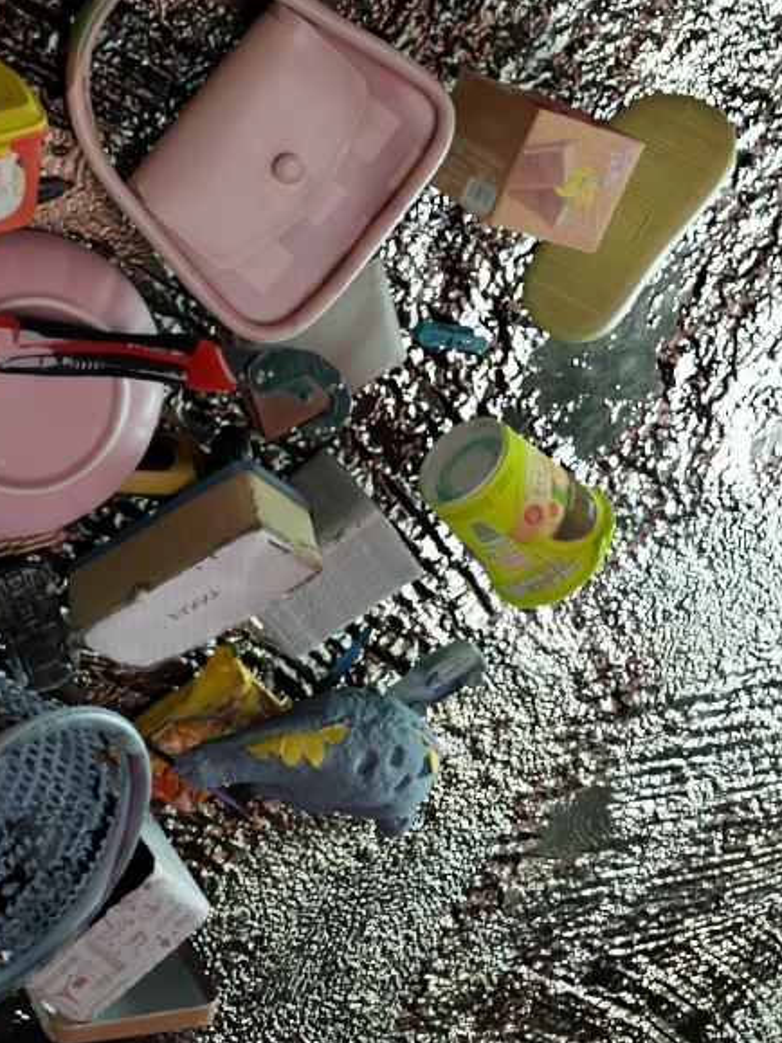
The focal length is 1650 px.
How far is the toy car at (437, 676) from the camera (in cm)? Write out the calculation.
Endpoints: (388, 696), (480, 650)
Physical span ~ 8.3 cm
Apparent span = sqrt((480 - 388)**2 + (696 - 650)**2) = 103 px
Distance = focal length * physical span / apparent span = 1650 * 8.3 / 103 = 133.0 cm
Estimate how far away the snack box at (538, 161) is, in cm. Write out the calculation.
Endpoints: (450, 95), (636, 165)
Physical span ~ 12.9 cm
Apparent span = sqrt((636 - 450)**2 + (165 - 95)**2) = 199 px
Distance = focal length * physical span / apparent span = 1650 * 12.9 / 199 = 107.0 cm
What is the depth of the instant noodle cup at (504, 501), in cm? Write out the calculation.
Endpoints: (424, 455), (591, 577)
Physical span ~ 15.4 cm
Apparent span = sqrt((591 - 424)**2 + (577 - 455)**2) = 207 px
Distance = focal length * physical span / apparent span = 1650 * 15.4 / 207 = 122.8 cm
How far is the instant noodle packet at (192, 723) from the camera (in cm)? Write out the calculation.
Endpoints: (153, 796), (267, 688)
Physical span ~ 12.0 cm
Apparent span = sqrt((267 - 153)**2 + (796 - 688)**2) = 157 px
Distance = focal length * physical span / apparent span = 1650 * 12.0 / 157 = 126.1 cm
